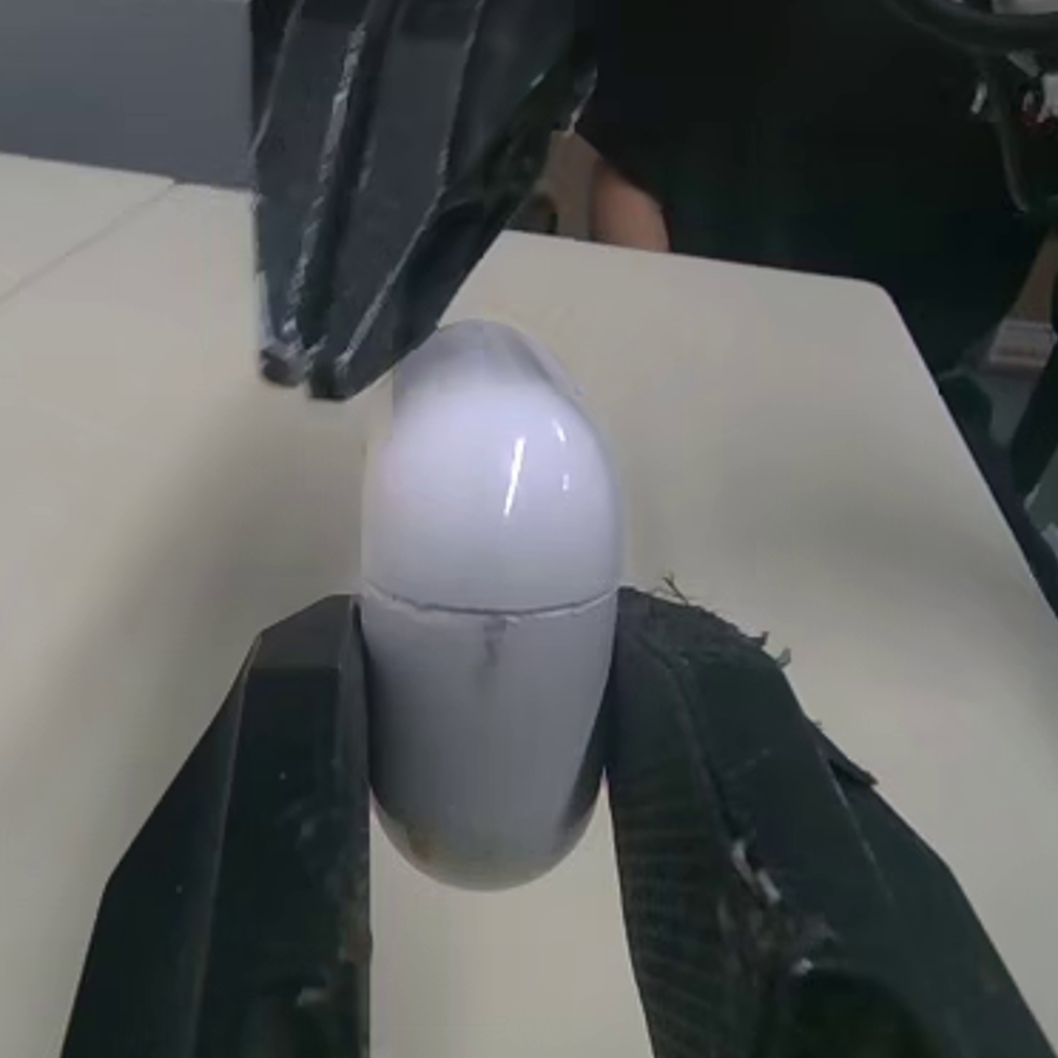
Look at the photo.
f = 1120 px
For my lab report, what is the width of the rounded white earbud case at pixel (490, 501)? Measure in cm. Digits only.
1.8
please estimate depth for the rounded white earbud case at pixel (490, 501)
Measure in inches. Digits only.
3.1
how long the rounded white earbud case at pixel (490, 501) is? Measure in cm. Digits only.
4.4
